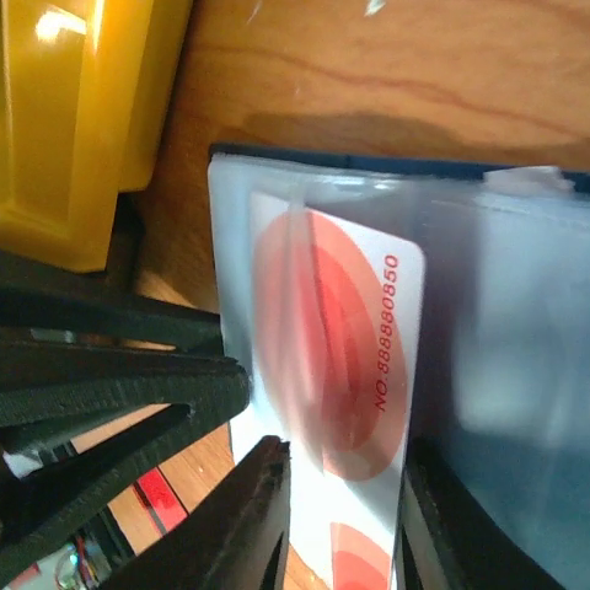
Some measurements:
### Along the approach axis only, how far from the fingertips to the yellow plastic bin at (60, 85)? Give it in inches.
1.9

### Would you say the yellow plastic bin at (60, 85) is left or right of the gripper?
left

